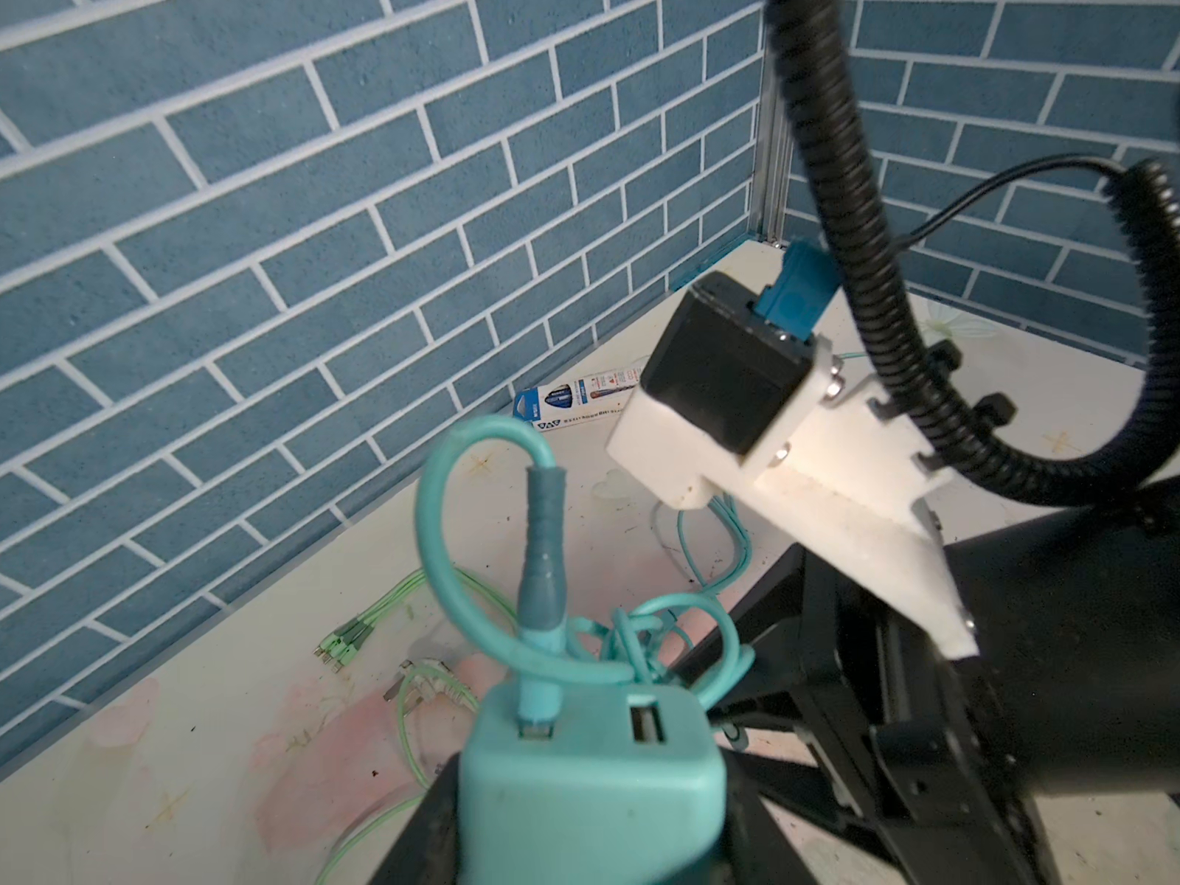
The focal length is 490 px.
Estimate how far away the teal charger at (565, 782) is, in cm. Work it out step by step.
Physical span: about 3.9 cm
Edge pixels: (459, 782), (725, 782)
Span in the image = 725 - 459 = 266 px
Distance = focal length * physical span / span in the image = 490 * 3.9 / 266 = 7.2 cm
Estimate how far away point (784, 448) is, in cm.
11.8
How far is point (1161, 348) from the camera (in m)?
0.099
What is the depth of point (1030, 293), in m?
0.514
